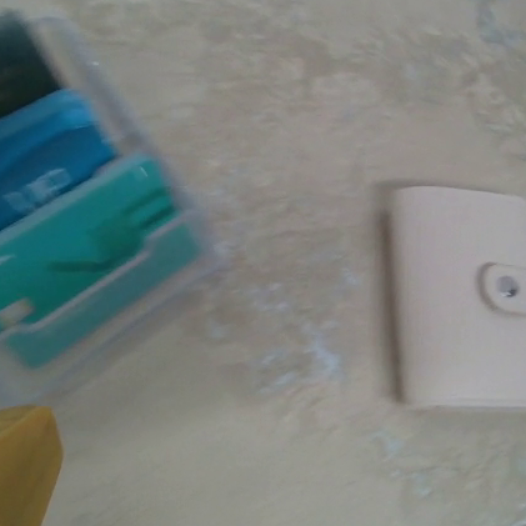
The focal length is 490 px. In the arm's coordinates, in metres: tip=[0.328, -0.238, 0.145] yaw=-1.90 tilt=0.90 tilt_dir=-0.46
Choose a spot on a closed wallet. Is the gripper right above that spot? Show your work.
Closed wallet: at (461, 297)
Going straight down, the gripper lands at: (244, 447)
Offset right in the picture ≈ 0.098 m
Offset up in the picture ≈ 0.066 m
Picture right, in the arm's axes = (cos(yaw), sin(yaw)) = (cos(-1.90), sin(-1.90)) = (-0.323, -0.946)
Picture up, in the arm's axes = (-sin(yaw), cos(yaw)) = (0.946, -0.323)
Move = offset right * picture right + offset up * picture up = 0.098 * (-0.323, -0.946) + 0.066 * (0.946, -0.323) = (0.031, -0.114) m
Target = tip + move = (0.328, -0.238) + (0.031, -0.114) = (0.359, -0.352) m
Distance to move = sqrt(0.031^2 + (-0.114)^2) = 0.118 m
Lined up (within 0.02 m)? 0.118 >= 0.02, so no
